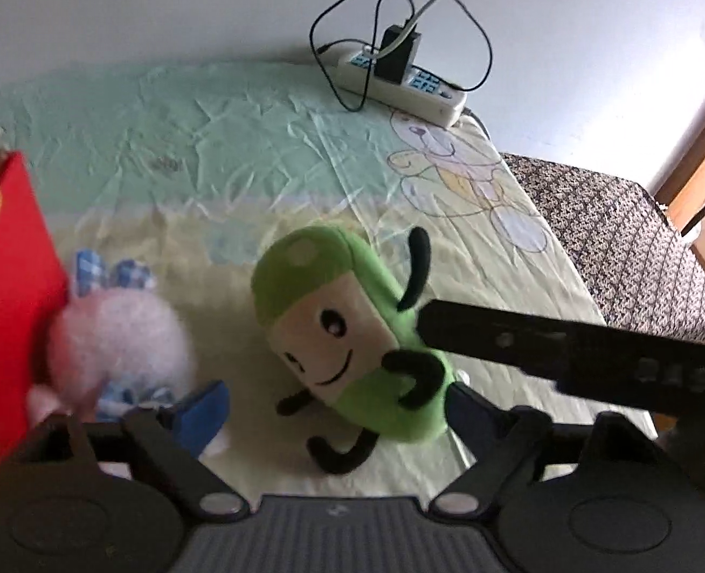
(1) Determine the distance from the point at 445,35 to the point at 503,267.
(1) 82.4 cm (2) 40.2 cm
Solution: 2
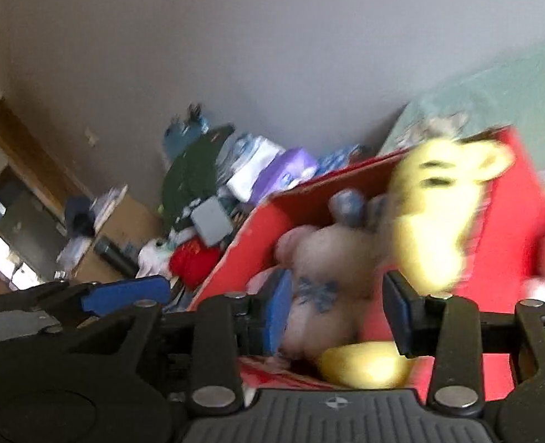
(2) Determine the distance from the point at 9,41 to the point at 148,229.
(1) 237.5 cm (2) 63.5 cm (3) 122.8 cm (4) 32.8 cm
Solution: 3
